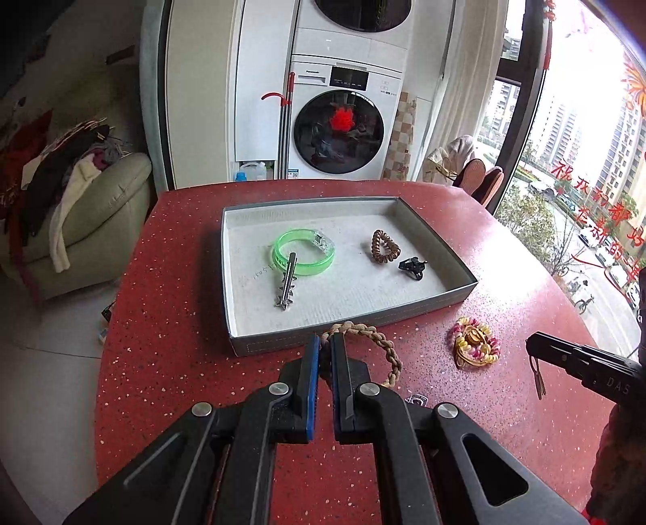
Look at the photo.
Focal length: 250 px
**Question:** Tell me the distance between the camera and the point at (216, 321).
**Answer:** 23.5 cm

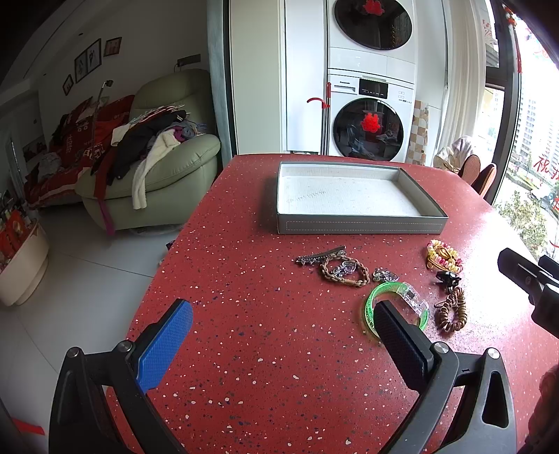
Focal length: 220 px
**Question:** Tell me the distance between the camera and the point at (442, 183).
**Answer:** 47.5 cm

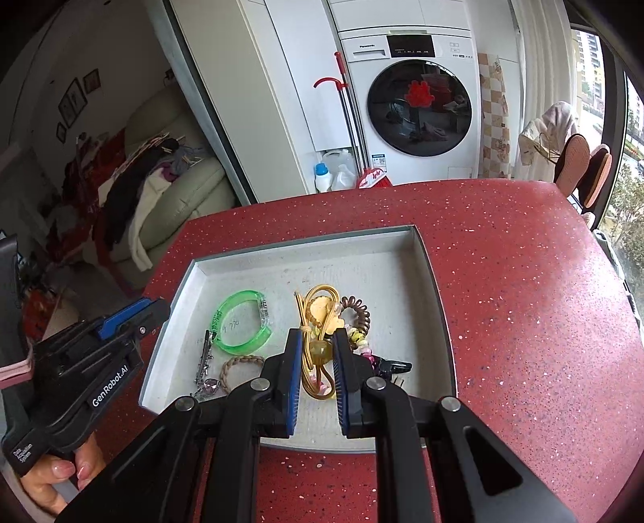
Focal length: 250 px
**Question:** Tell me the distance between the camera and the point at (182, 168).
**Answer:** 92.6 cm

